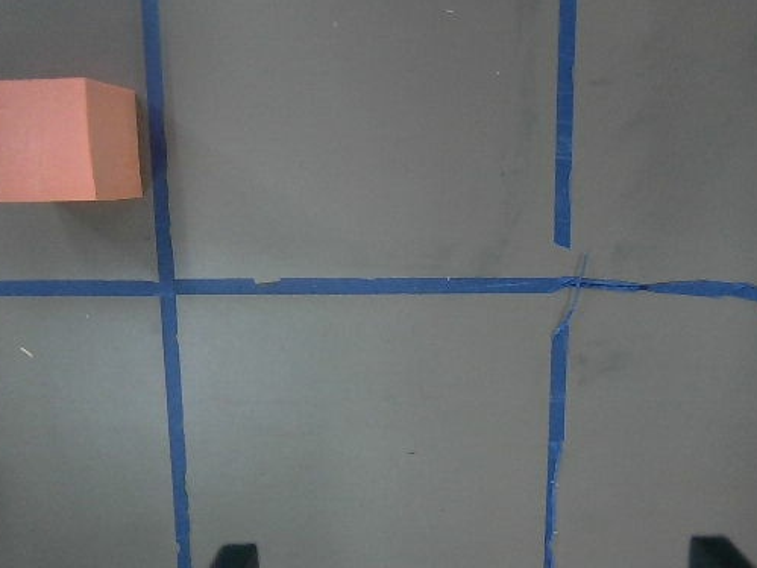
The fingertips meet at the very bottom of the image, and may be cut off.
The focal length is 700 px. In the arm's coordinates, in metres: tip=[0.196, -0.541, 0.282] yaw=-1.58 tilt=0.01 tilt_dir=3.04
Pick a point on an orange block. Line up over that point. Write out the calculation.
Orange block: at (58, 138)
Going straight down, the gripper lands at: (440, 343)
Error right in the picture ~ -0.200 m
Error up in the picture ~ 0.125 m
Picture right, in the arm's axes = (cos(yaw), sin(yaw)) = (cos(-1.58), sin(-1.58)) = (-0.009, -1.000)
Picture up, in the arm's axes = (-sin(yaw), cos(yaw)) = (1.000, -0.009)
Move = error right * picture right + error up * picture up = -0.200 * (-0.009, -1.000) + 0.125 * (1.000, -0.009) = (0.127, 0.199) m
Goal = tip + move = (0.196, -0.541) + (0.127, 0.199) = (0.323, -0.342) m
Length of the move = sqrt(0.127**2 + 0.199**2) = 0.236 m
Lined up to begin with (within 0.02 m)? 0.236 >= 0.02, so no
